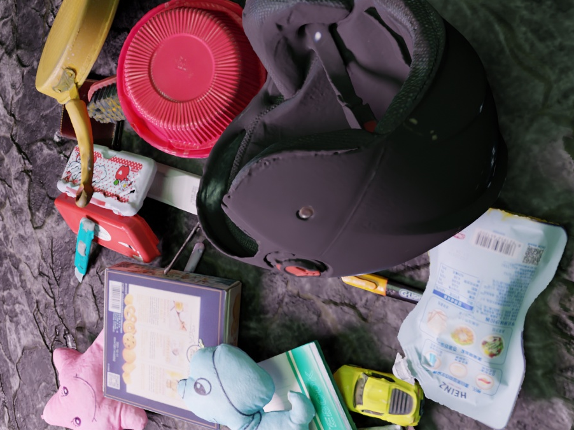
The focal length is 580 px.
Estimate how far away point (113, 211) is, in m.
0.772
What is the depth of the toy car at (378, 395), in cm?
59.3
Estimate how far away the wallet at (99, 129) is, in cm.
86.5
